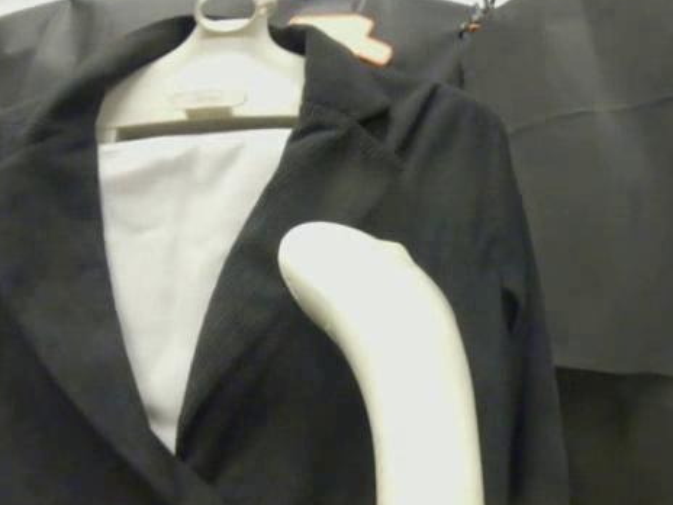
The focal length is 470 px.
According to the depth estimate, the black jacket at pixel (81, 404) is 188 mm from the camera.
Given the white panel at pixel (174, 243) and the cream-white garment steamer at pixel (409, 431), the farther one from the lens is the white panel.
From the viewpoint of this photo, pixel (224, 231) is 248 mm away.
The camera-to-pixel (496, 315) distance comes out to 267 mm.
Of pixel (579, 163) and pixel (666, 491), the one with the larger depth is pixel (579, 163).
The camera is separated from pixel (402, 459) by 108 mm.
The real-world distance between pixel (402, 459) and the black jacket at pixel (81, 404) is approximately 163 mm.
